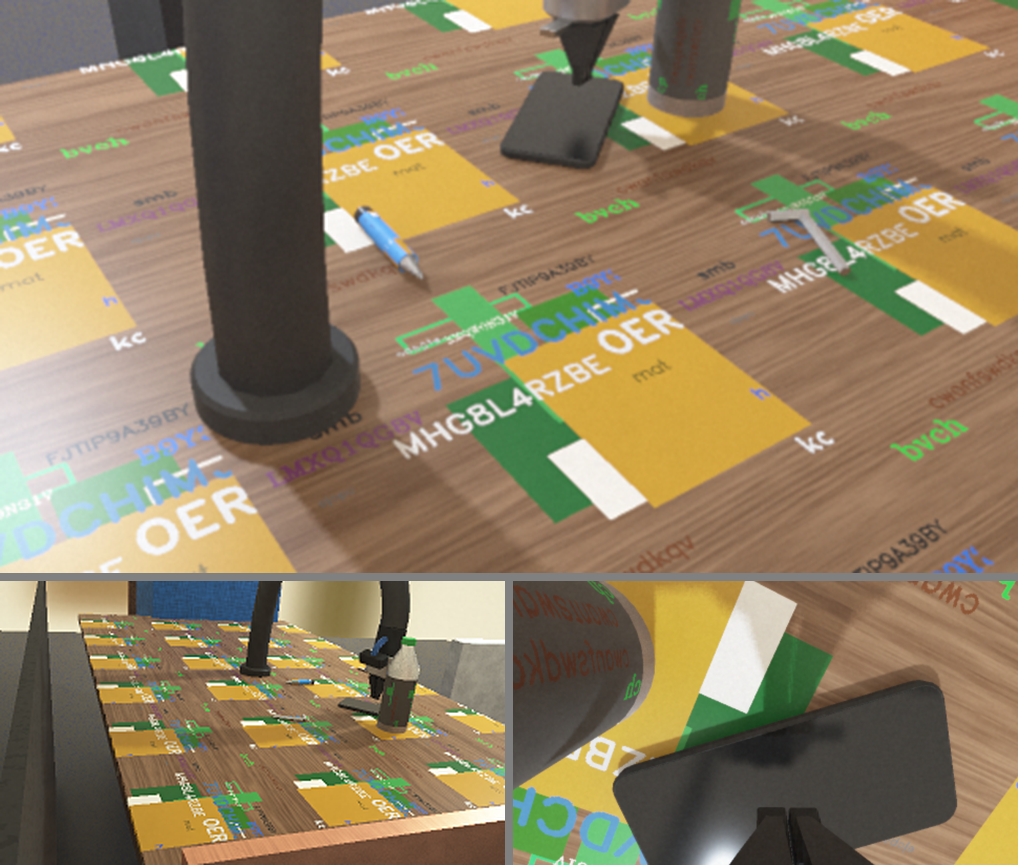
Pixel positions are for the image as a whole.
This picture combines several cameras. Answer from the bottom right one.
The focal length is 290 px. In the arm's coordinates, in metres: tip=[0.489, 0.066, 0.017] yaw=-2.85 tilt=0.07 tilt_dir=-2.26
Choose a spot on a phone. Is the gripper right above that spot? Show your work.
Phone: at (798, 760)
Where the gripper would land: (779, 783)
Gap right in the picture ≈ 0.009 m
Gap up in the picture ≈ 0.011 m
Picture right, in the arm's axes = (cos(yaw), sin(yaw)) = (cos(-2.85), sin(-2.85)) = (-0.958, -0.287)
Picture up, in the arm's axes = (-sin(yaw), cos(yaw)) = (0.287, -0.958)
Move = gap right · picture right + gap up · picture up = 0.009 · (-0.958, -0.287) + 0.011 · (0.287, -0.958) = (-0.005, -0.013) m
Goal = tip + move = (0.489, 0.066) + (-0.005, -0.013) = (0.484, 0.053) m
Distance to move = √((-0.005)² + (-0.013)²) = 0.014 m
Lined up (within 0.02 m)? 0.014 < 0.02, so yes
